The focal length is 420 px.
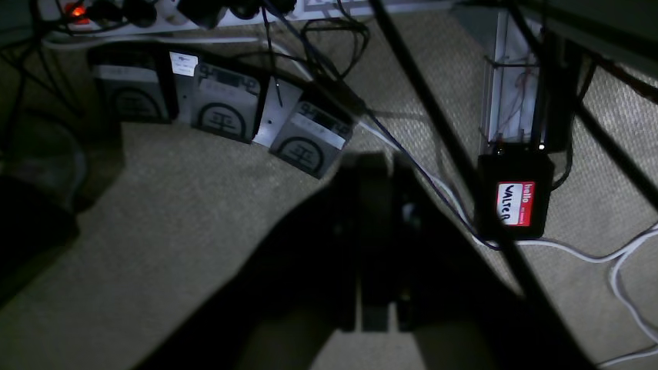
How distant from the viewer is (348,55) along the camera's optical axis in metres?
0.549

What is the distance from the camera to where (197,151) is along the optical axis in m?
0.640

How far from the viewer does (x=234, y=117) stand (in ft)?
1.913

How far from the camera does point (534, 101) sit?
1.616 ft

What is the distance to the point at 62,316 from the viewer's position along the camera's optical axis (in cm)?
89.1

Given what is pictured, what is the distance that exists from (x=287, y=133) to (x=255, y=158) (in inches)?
2.86

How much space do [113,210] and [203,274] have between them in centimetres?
18.1

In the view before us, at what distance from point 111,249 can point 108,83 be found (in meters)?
0.325

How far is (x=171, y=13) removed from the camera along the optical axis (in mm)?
484

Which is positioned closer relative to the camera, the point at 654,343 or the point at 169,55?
the point at 169,55

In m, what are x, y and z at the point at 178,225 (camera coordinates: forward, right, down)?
(0.718, -0.246, 0.067)

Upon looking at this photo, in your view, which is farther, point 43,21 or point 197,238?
point 197,238

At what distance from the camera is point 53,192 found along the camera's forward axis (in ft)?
2.320

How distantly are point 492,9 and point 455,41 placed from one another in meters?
0.081

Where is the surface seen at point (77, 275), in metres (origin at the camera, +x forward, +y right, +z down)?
(0.819, -0.462, 0.168)

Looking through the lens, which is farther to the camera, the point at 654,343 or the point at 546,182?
the point at 654,343

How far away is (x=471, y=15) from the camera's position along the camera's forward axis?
1.504ft

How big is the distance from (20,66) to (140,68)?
186 millimetres

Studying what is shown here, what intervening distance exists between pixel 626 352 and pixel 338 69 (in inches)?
33.67

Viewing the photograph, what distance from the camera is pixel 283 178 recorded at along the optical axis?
2.091 ft

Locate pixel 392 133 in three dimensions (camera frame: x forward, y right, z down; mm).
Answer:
(596, 92, -74)
